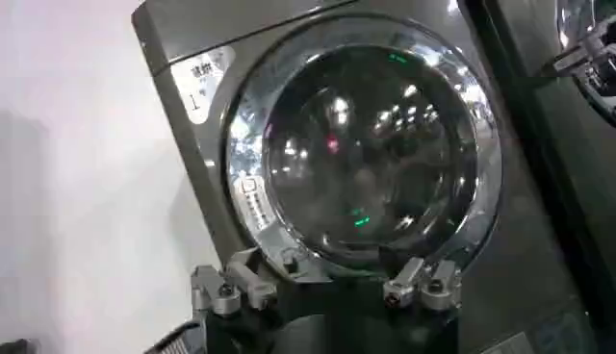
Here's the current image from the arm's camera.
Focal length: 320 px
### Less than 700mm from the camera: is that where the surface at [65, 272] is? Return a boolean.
False

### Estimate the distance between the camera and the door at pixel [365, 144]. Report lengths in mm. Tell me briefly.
Depth: 719mm.

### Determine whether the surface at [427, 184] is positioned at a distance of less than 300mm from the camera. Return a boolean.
False

